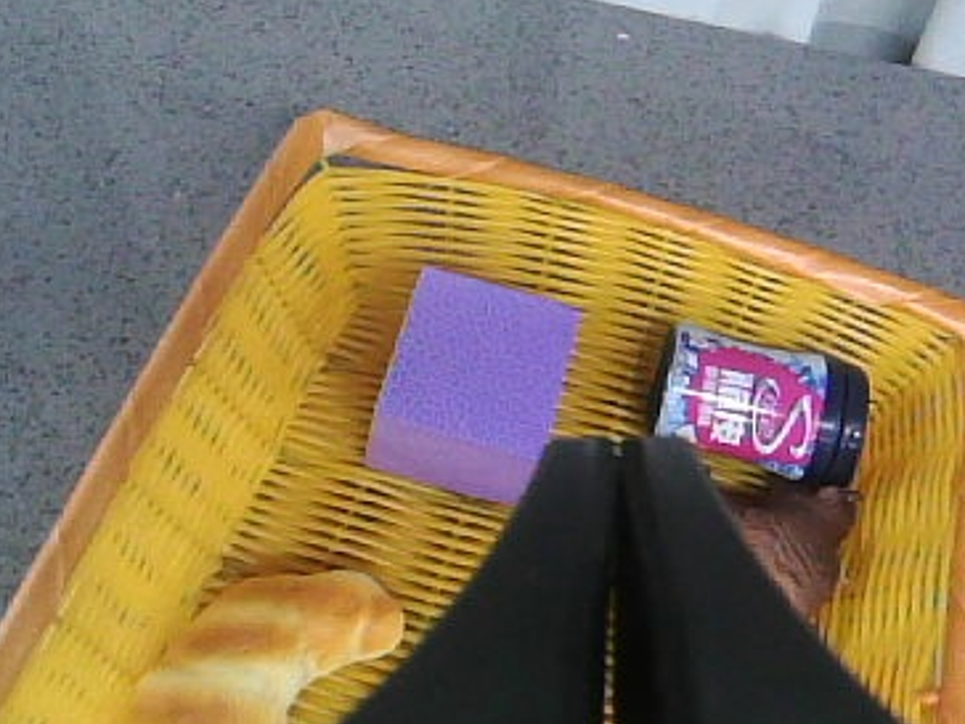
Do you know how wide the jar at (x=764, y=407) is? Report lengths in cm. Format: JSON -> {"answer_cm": 4.5}
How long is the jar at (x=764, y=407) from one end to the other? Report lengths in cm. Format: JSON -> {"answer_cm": 7.9}
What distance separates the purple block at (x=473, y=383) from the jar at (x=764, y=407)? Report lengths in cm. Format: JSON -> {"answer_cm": 11.1}
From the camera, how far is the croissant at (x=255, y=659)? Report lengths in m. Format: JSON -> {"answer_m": 0.411}
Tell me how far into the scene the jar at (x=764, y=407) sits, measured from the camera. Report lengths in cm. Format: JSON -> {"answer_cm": 48.7}
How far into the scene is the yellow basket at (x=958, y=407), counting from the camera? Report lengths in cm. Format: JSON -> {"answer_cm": 49.3}
